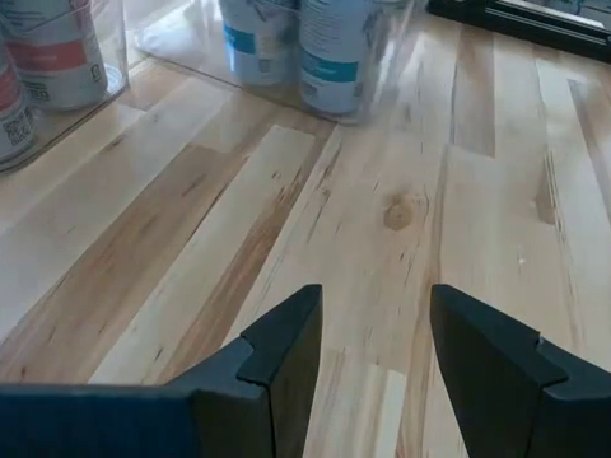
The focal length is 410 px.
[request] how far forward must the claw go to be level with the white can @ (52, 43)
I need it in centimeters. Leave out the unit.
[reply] 18.0
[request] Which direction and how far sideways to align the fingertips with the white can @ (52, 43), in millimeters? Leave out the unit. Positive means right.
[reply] -192
